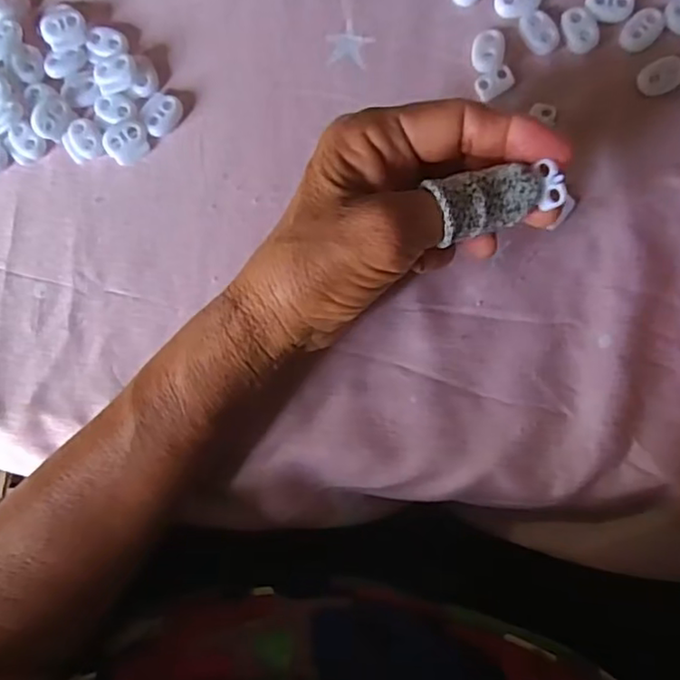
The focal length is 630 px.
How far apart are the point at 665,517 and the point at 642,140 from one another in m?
0.176

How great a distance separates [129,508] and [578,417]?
201mm

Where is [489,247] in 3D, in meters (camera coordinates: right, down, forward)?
(0.061, -0.037, 0.260)

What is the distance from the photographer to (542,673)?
0.258 m

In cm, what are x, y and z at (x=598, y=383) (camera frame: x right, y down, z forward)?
(11.8, 2.0, 28.7)

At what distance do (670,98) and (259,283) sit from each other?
0.722 ft

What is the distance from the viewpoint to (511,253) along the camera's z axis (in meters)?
0.303

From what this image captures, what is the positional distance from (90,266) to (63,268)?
1.4 cm

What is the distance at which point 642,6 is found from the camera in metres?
0.313

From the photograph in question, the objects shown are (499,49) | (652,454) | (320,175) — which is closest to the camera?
(320,175)

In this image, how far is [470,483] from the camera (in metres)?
0.288

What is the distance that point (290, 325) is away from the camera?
0.242 meters

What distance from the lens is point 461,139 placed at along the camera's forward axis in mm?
245

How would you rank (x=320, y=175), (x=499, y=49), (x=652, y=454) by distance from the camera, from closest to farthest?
(x=320, y=175) → (x=652, y=454) → (x=499, y=49)

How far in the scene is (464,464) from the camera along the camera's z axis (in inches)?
11.32

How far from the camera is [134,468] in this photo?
25.0 centimetres

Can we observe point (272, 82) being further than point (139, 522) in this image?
Yes

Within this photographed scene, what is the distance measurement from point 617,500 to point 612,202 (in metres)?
0.138

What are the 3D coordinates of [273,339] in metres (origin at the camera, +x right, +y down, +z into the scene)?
(-0.026, 0.000, 0.246)

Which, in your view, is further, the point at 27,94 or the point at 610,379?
the point at 27,94

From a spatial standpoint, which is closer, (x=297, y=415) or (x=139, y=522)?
(x=139, y=522)

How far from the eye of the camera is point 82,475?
9.91 inches

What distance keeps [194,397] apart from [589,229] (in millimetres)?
198
